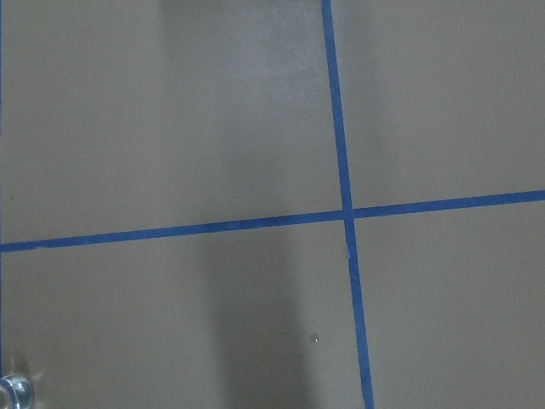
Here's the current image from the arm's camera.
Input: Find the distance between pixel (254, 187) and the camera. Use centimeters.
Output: 42.0 centimeters.
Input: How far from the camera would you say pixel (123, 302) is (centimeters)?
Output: 42.6 centimeters.
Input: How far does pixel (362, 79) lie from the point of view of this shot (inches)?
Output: 16.4 inches.
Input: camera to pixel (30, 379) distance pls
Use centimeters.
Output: 43.1 centimeters.
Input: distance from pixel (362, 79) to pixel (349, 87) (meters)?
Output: 0.015 meters.
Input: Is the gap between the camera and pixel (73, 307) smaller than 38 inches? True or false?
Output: True.
